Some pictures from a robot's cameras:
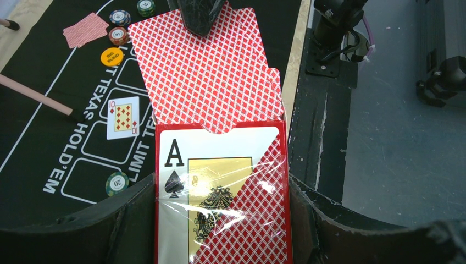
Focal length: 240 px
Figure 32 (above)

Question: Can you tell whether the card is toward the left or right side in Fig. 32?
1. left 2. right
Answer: 1. left

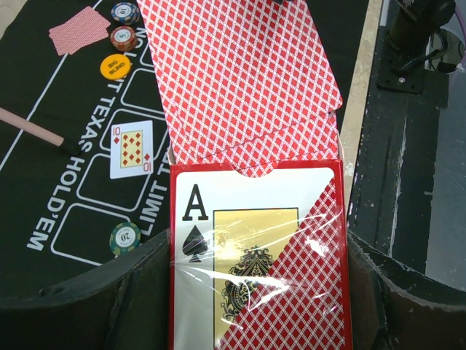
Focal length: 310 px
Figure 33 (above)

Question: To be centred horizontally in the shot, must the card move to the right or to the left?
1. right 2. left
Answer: 1. right

